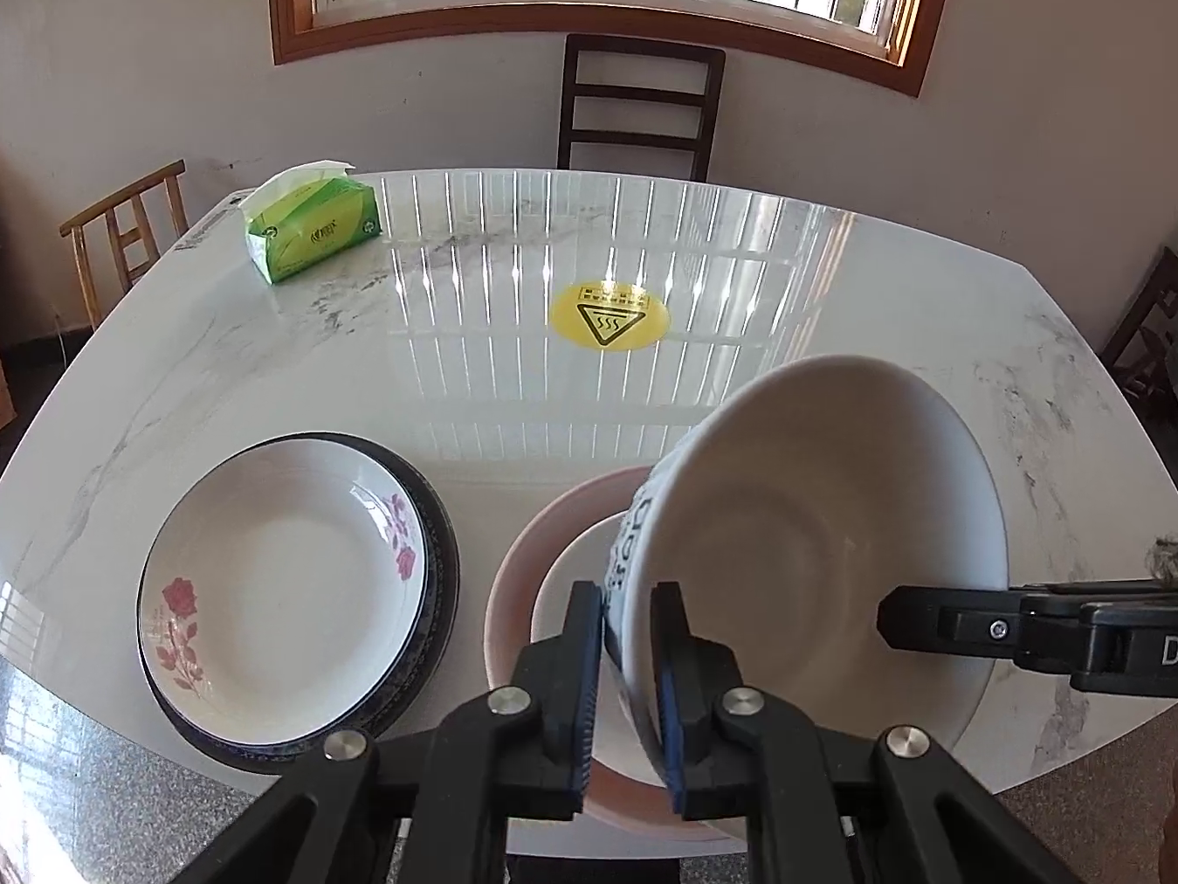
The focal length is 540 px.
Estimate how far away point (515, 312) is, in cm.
42.7
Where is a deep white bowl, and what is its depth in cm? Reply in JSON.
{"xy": [816, 539], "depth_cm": 16.2}
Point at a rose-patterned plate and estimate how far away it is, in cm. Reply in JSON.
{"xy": [282, 583], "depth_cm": 24.2}
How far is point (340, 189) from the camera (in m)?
0.442
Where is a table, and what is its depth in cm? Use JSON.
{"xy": [807, 269], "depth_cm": 53.0}
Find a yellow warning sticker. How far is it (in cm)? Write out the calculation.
Location: (608, 314)
Edge pixels: (549, 316), (669, 316)
Span in pixels = 669 − 549 = 120 px
Real span ≈ 10.0 cm
Distance = focal length × real span / span in pixels = 540 × 10.0 / 120 = 45.0 cm
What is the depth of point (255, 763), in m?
0.166
